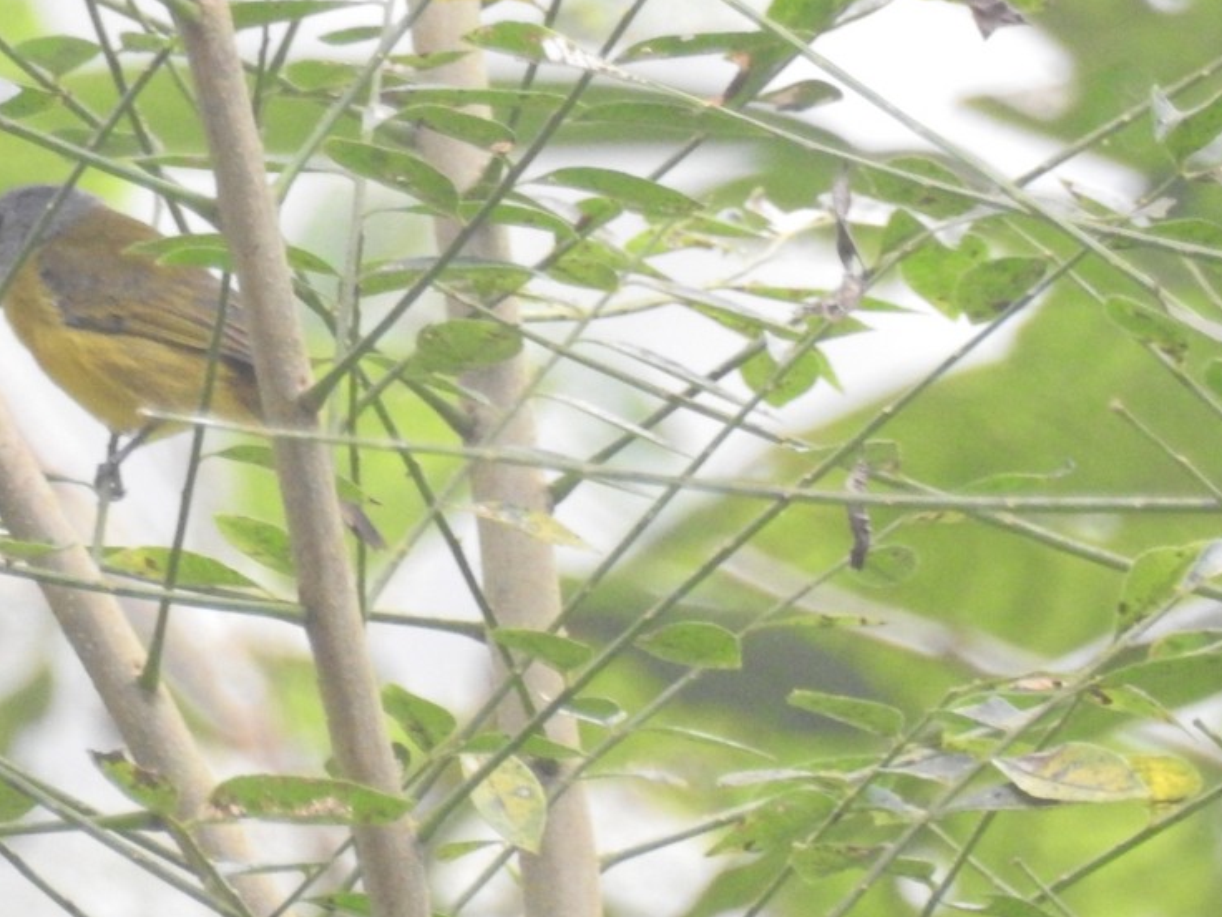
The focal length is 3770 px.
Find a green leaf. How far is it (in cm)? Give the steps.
Location: (306, 799)
Edges: (213, 794), (410, 808)
Span in pixels = sqrt((410 - 213)^2 + (808 - 794)^2) = 197 px
Physical span: about 5.3 cm
Distance from the camera = focal length * physical span / span in pixels = 3770 * 5.3 / 197 = 101.4 cm
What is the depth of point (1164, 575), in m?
1.027
